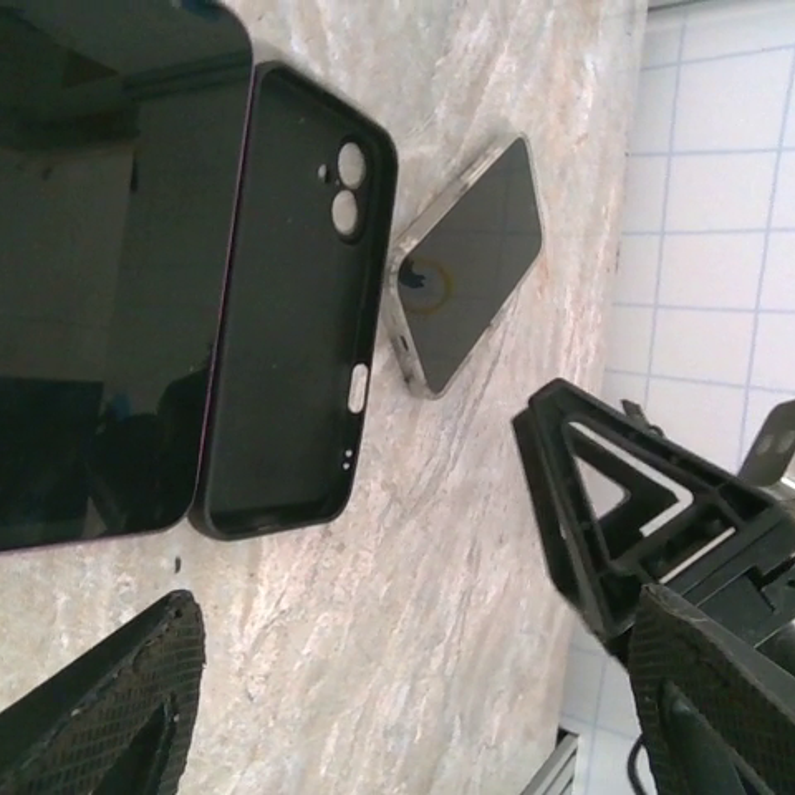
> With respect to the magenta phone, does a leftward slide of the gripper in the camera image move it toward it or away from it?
toward it
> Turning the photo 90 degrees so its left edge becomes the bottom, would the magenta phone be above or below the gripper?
below
